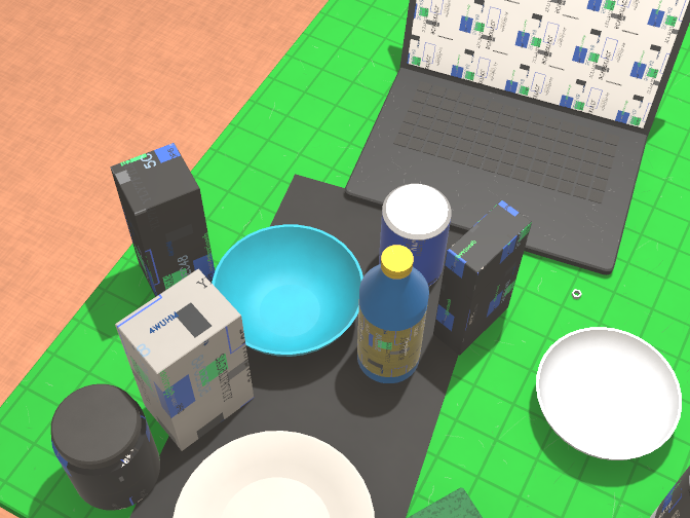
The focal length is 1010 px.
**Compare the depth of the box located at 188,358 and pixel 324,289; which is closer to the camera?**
box located at 188,358

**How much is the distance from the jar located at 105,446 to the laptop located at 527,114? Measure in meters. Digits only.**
0.673

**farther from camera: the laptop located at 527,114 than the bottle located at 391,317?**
yes

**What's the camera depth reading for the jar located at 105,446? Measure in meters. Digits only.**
0.919

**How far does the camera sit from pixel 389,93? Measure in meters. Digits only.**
1.298

